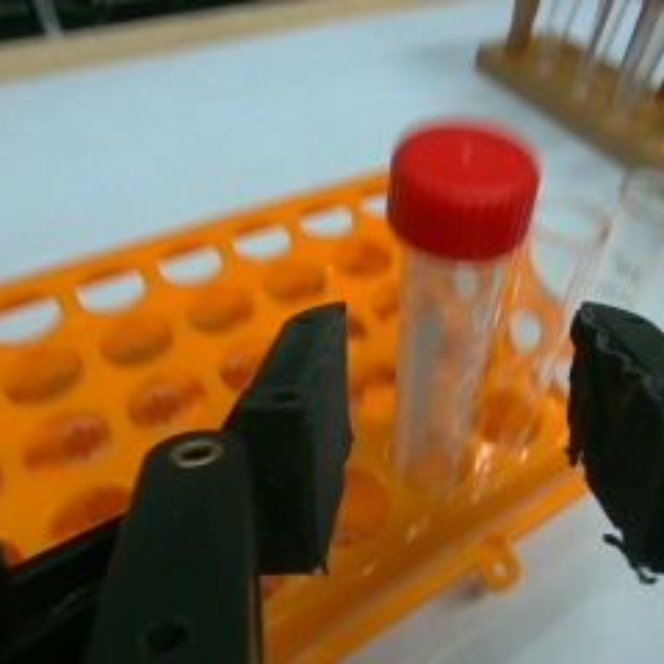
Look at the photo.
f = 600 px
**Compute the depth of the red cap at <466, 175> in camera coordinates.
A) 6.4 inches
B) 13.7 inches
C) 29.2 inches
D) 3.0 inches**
D

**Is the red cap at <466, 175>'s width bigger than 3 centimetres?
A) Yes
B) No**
B

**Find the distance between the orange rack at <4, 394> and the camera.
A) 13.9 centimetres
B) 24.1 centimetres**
A

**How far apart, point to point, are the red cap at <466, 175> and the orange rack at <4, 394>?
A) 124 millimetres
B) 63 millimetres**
A

